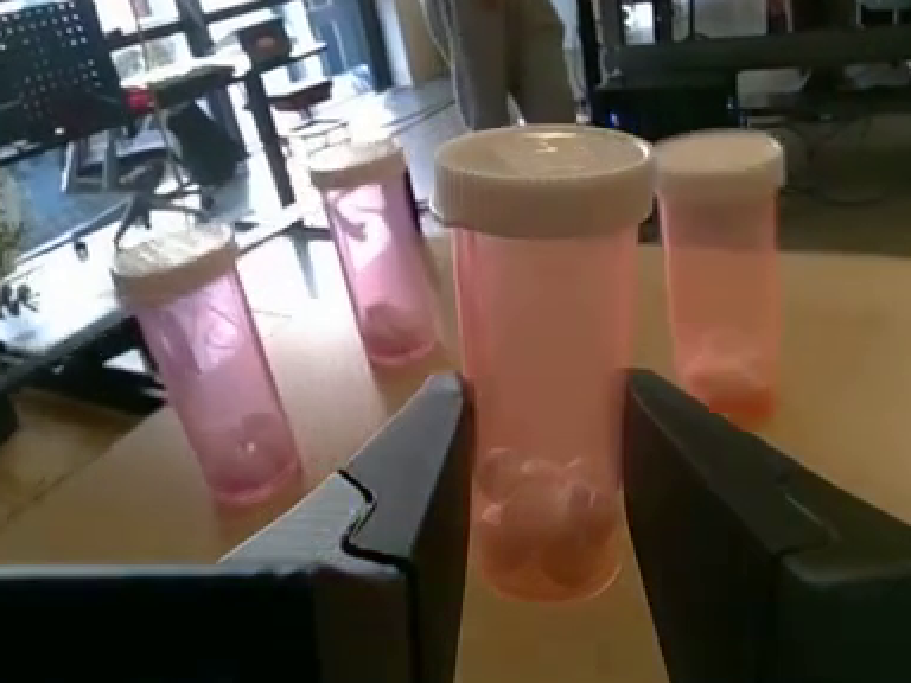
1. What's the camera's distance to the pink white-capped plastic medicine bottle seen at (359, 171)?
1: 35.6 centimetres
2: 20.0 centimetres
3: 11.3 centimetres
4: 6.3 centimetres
2
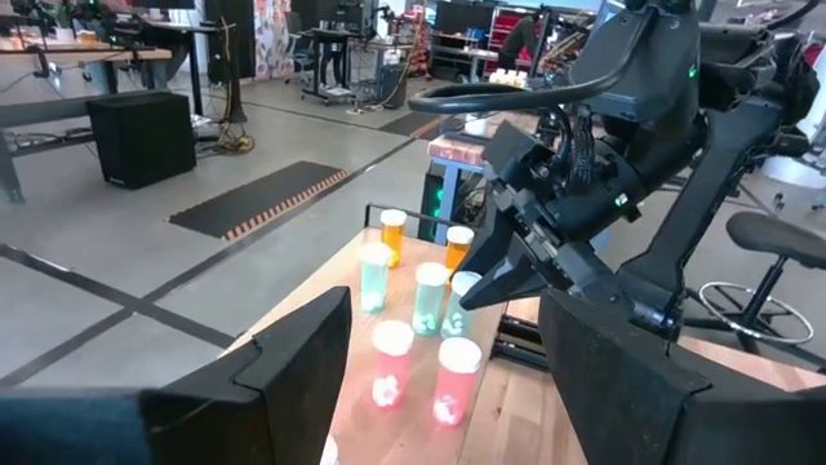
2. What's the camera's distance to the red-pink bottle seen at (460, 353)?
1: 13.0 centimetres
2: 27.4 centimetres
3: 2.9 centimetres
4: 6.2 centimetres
2
